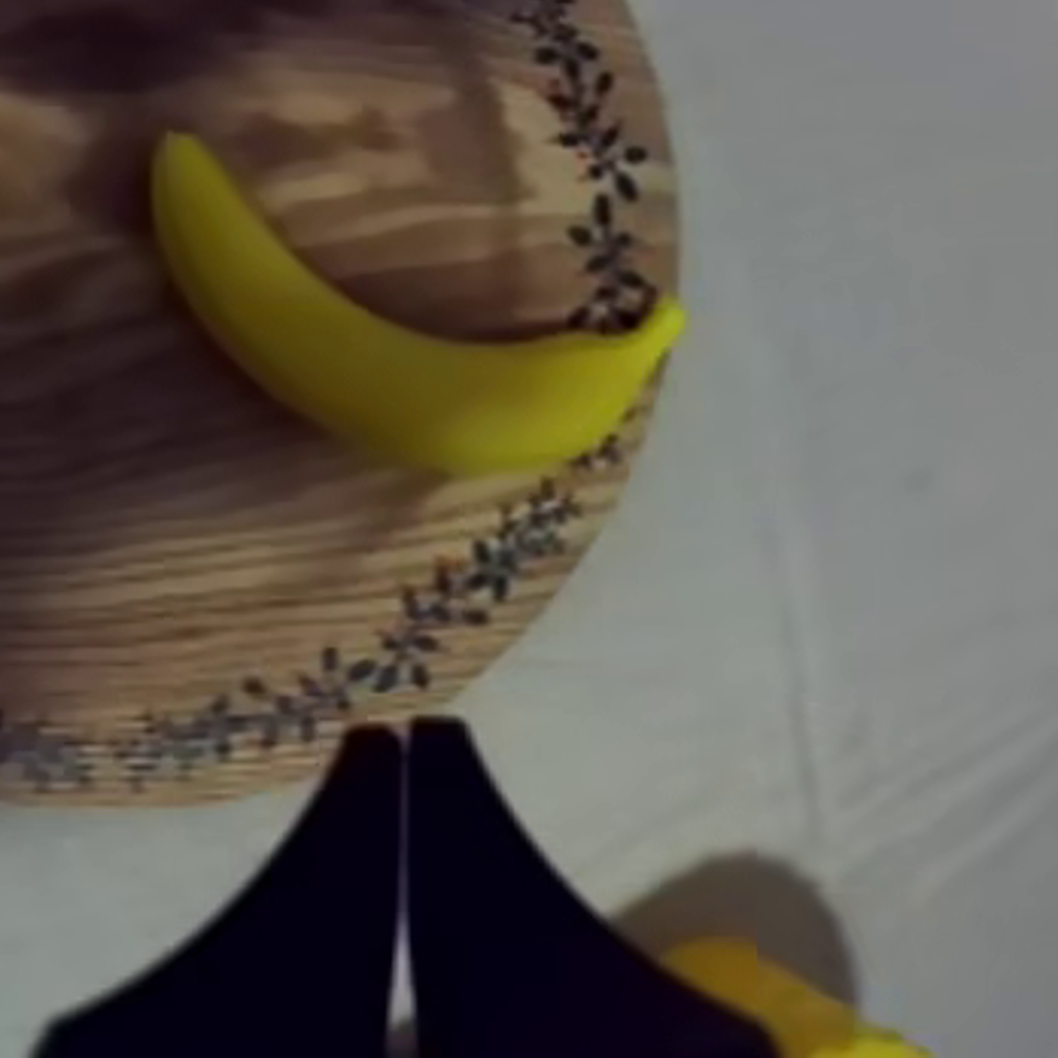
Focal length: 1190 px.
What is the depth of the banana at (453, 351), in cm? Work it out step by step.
Real size ≈ 12.5 cm
Opposite edges: (162, 258), (631, 408)
Size in pixels = sqrt((631 - 162)^2 + (408 - 258)^2) = 492 px
Depth = focal length * real size / size in pixels = 1190 * 12.5 / 492 = 30.2 cm
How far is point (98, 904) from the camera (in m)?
0.323
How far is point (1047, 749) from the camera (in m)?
0.428
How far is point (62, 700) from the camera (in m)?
0.300
